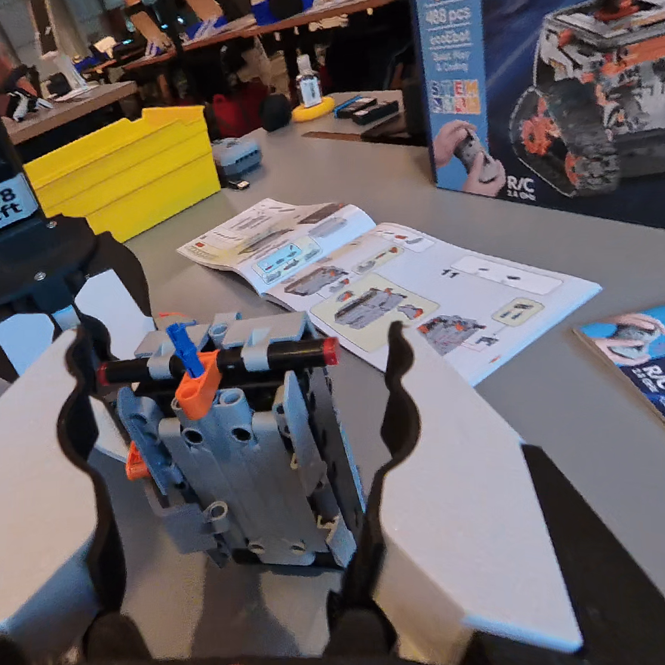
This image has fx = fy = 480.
Which sits in front relative to the camera, point column 516, row 333 or point column 384, row 564? -> point column 384, row 564
Who's farther from the camera here, point column 533, row 336 or point column 439, row 523? -> point column 533, row 336
Camera distance of point column 317, row 448 in cm? Digits only. -> 14.8
Would point column 471, row 481 be farther from the viewpoint than point column 218, row 22? -> no
